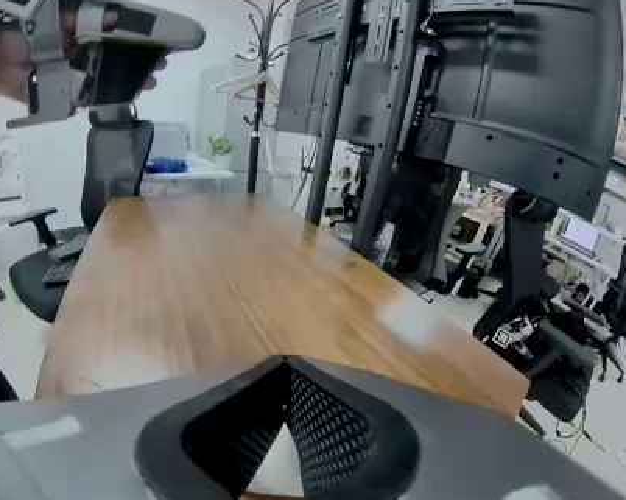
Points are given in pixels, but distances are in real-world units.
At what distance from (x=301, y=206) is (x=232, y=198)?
4.454 feet

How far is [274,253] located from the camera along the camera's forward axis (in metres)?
0.47

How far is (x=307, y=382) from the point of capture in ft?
0.29

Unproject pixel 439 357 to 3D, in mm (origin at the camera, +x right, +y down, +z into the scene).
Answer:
(172, 144, 283)

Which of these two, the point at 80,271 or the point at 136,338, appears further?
the point at 80,271

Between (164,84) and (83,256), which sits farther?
(164,84)

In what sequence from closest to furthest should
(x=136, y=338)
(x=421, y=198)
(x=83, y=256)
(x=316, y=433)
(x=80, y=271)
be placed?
(x=316, y=433)
(x=136, y=338)
(x=80, y=271)
(x=83, y=256)
(x=421, y=198)

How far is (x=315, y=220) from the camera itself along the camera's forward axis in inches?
27.39

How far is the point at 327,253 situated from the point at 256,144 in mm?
780

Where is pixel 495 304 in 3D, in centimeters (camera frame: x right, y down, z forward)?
(73.9, 21.9, 81.5)

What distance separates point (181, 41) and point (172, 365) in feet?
1.01

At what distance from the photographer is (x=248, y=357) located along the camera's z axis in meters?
0.24

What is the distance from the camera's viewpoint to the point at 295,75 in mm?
813

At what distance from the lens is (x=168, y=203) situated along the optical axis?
636 millimetres

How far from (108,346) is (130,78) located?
0.28m

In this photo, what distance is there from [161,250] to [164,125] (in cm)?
89.7

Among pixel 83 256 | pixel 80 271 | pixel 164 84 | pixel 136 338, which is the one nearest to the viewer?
pixel 136 338

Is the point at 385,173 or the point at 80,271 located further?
the point at 385,173

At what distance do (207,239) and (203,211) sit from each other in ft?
0.65

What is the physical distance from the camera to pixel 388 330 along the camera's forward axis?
1.043 ft

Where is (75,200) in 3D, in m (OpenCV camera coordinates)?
(-1.963, -0.413, 1.362)

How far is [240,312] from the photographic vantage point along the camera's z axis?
0.981 ft

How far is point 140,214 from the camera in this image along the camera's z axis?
0.53 m
